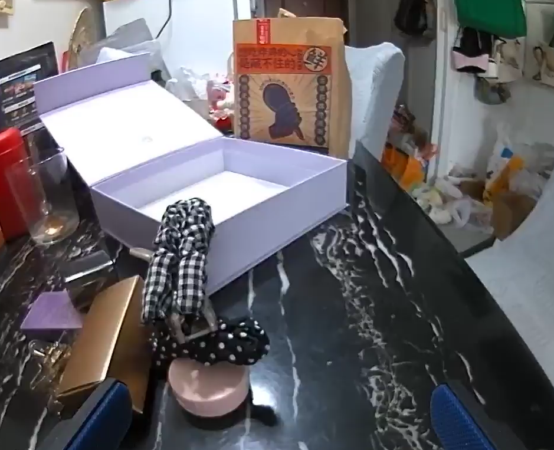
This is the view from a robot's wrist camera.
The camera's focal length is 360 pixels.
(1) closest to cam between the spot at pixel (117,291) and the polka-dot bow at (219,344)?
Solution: the polka-dot bow at (219,344)
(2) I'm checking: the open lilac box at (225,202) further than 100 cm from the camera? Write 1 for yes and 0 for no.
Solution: 0
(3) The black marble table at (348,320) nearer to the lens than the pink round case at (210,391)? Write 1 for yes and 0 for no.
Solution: 0
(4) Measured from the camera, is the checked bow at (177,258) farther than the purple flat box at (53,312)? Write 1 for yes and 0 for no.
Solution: 0
